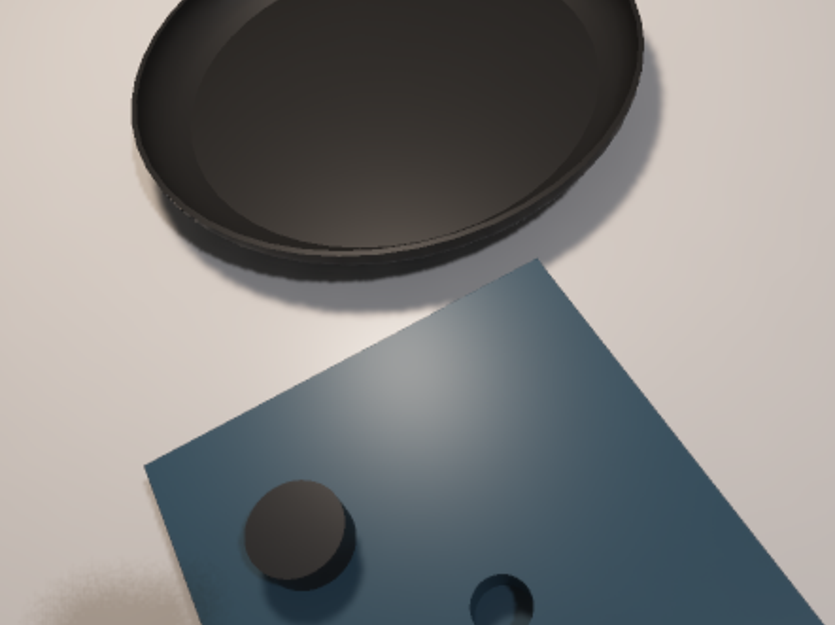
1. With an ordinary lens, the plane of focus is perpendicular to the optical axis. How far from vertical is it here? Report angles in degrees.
55
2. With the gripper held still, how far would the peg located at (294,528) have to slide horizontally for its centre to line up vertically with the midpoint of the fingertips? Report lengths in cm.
10
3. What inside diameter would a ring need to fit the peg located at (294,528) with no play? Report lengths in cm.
3
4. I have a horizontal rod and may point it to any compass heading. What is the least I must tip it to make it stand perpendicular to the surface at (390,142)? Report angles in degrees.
90
